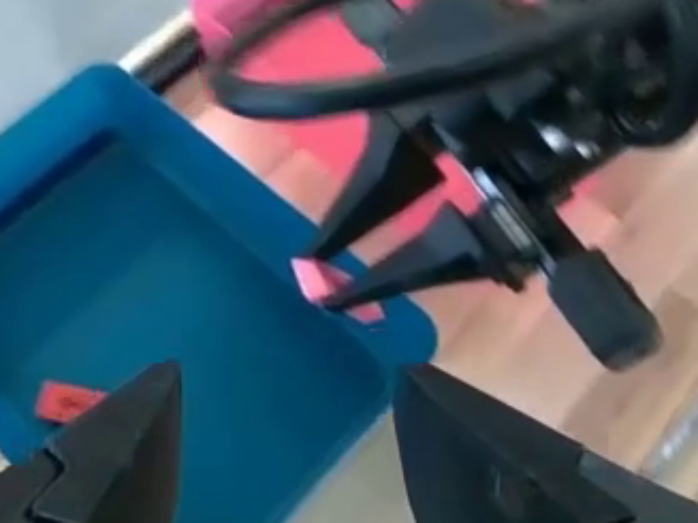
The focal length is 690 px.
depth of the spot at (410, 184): 298 millimeters
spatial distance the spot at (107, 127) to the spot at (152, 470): 387 millimeters
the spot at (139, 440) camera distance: 73 millimeters
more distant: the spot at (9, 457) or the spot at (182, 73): the spot at (182, 73)
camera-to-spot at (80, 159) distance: 421 millimeters
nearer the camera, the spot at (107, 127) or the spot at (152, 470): the spot at (152, 470)
